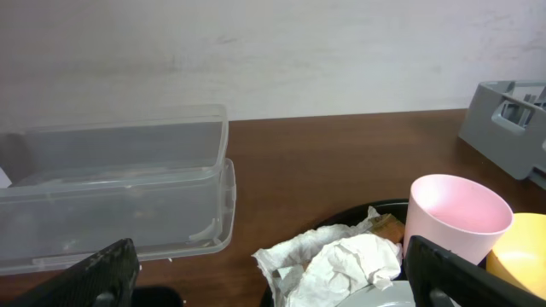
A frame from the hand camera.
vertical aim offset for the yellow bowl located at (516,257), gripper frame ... Down: 5.8 inches
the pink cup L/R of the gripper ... Right
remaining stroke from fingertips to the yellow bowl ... 5.4 inches
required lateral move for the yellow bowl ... Right
